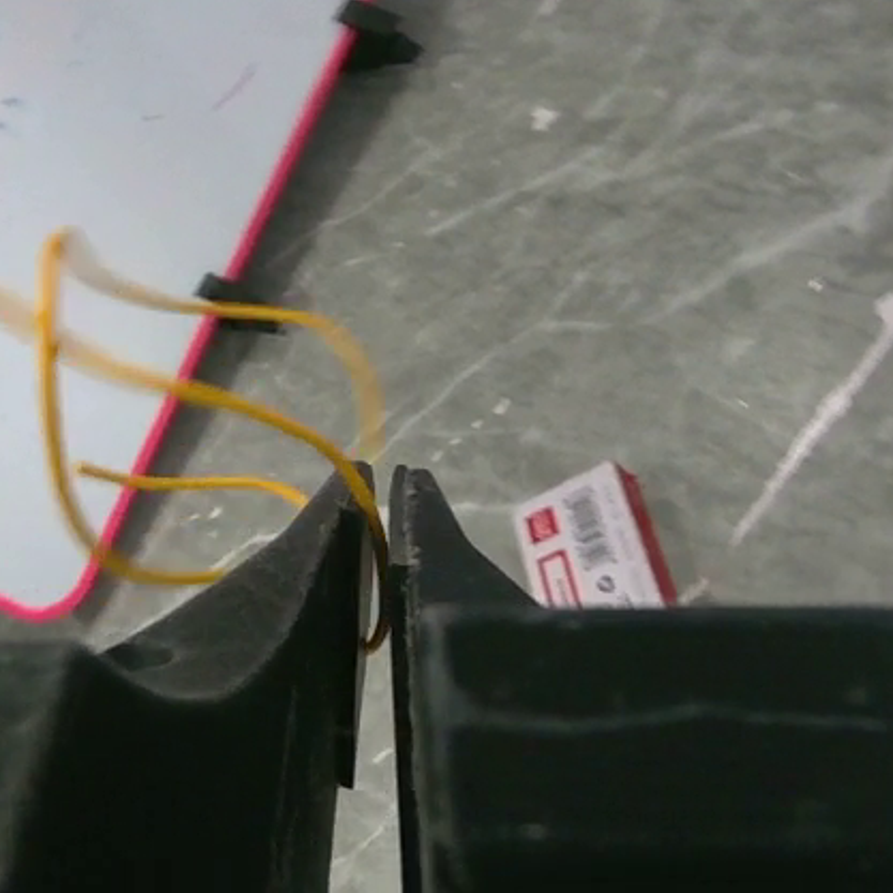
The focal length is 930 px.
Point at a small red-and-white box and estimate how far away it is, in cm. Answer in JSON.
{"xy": [594, 562], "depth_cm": 27.4}
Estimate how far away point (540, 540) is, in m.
0.289
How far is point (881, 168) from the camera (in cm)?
29.6
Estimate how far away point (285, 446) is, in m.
0.400
